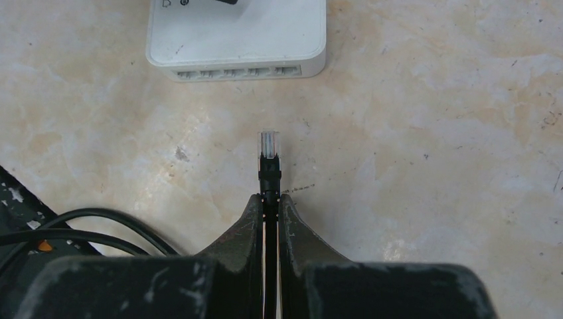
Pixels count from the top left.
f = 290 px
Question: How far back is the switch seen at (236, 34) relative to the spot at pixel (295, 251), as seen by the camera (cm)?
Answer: by 8.0 cm

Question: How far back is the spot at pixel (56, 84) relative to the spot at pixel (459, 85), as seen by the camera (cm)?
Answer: by 3.5 cm

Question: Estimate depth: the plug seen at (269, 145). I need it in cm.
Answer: Approximately 14.6 cm.

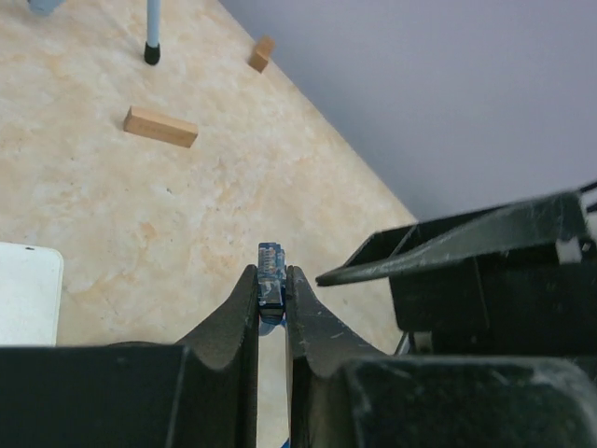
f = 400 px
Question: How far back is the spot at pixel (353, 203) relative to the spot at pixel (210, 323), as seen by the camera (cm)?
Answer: by 51.7 cm

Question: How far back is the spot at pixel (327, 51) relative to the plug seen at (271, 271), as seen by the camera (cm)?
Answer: by 57.7 cm

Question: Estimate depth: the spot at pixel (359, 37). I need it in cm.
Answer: Approximately 67.7 cm.

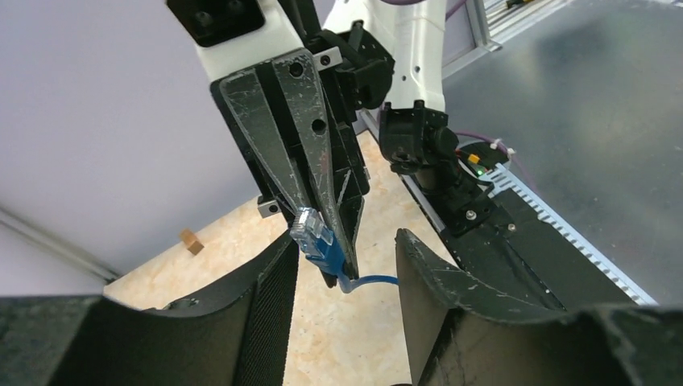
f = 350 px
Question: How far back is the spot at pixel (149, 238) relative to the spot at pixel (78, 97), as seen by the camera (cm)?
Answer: by 21.0 cm

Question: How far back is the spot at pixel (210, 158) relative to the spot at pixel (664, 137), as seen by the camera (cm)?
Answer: by 32.5 cm

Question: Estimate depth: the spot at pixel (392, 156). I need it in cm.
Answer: Approximately 44.6 cm.

